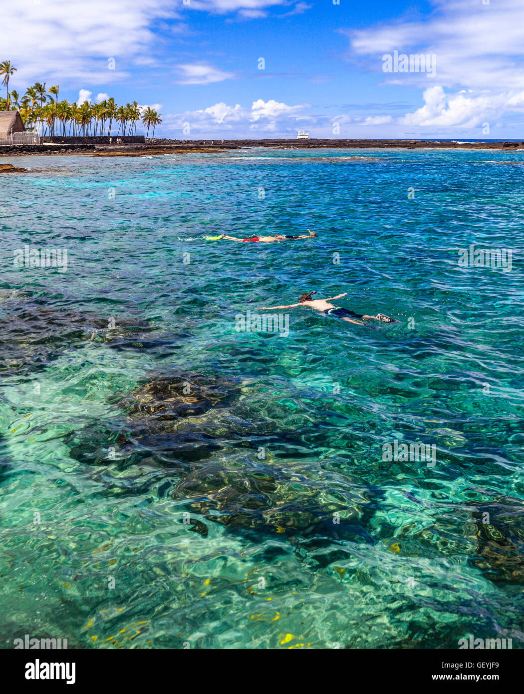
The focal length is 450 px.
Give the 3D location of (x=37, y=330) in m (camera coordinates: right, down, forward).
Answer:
(-5.14, -0.37, 10.32)

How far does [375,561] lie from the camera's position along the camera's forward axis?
4570mm

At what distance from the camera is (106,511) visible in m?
5.20

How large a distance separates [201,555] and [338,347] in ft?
19.9

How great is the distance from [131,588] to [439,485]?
3.78 metres

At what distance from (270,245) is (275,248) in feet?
2.09

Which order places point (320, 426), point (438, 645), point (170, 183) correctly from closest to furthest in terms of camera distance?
point (438, 645) < point (320, 426) < point (170, 183)

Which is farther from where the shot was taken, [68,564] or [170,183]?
[170,183]

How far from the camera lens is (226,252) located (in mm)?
18688

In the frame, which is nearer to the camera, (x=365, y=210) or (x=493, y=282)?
(x=493, y=282)

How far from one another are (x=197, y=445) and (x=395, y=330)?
6.19 meters

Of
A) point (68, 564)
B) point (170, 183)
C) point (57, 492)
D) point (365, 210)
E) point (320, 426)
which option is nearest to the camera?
point (68, 564)

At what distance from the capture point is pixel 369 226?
944 inches

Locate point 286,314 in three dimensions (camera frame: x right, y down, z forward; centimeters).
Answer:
(65, -86, 1181)

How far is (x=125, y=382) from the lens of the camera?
8.09 meters

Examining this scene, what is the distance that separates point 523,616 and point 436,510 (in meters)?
1.42

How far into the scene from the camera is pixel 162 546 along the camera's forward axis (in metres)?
4.72

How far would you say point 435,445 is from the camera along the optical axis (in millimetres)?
6418

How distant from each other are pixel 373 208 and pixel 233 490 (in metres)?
28.3

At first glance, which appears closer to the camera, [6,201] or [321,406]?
[321,406]

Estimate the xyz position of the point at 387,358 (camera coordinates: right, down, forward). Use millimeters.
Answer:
(2552, 239, 9219)

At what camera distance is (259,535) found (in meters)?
4.86

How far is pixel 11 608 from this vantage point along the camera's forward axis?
4039 millimetres
